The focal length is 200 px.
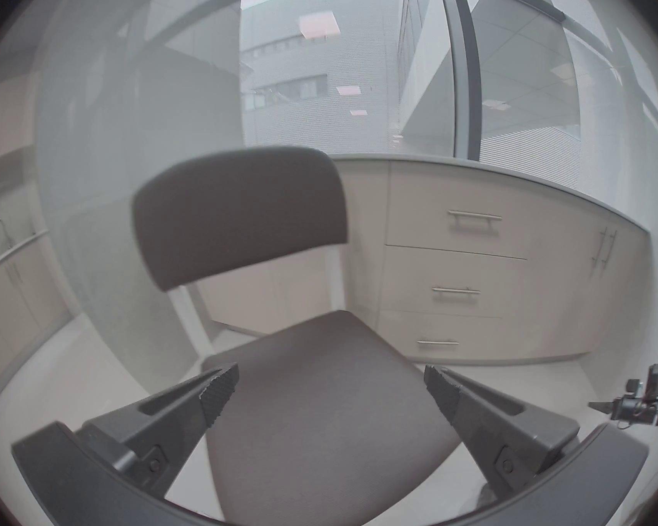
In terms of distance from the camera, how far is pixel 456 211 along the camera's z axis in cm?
43.6

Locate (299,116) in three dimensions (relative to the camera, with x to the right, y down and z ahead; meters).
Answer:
(-0.154, -0.777, 0.908)

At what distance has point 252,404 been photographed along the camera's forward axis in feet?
0.861

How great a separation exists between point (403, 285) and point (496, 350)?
1.756ft

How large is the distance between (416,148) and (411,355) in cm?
95.4

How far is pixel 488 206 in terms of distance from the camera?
0.424m

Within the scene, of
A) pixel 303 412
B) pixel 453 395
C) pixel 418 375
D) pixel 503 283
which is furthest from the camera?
pixel 503 283

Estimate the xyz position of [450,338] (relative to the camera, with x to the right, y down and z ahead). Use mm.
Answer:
(458, 279, 647)

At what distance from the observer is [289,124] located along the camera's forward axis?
0.940m

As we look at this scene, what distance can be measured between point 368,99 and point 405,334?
1.071 meters

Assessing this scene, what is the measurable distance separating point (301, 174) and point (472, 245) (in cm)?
48.2

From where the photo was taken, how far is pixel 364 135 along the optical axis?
894mm

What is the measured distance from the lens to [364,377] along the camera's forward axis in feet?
1.003

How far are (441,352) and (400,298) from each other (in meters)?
0.341

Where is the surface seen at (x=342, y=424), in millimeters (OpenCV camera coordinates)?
(20, 231, 234)

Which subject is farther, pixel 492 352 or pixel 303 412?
pixel 492 352

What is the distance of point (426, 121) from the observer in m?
0.782

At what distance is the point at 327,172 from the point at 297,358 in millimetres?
356

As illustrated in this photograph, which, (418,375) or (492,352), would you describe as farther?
(492,352)

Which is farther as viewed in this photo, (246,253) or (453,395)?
(246,253)

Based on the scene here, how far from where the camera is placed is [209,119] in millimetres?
712

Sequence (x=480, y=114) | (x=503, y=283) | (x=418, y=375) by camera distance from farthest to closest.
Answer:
(x=480, y=114)
(x=503, y=283)
(x=418, y=375)

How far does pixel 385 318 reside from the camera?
26.34 inches
